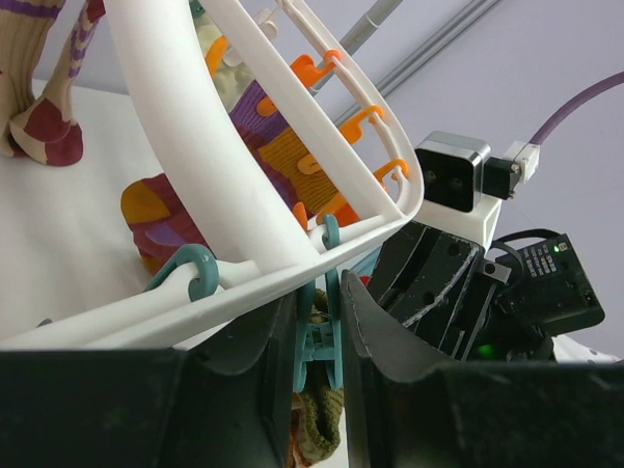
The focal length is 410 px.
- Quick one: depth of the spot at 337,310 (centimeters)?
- 12.7 centimeters
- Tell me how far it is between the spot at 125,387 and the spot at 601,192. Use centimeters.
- 94.6 centimeters
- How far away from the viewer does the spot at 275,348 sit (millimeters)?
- 82 millimeters
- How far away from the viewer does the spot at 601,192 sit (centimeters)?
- 77.6 centimeters
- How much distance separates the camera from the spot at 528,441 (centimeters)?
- 2.9 centimeters
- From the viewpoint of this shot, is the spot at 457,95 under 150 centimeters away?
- yep
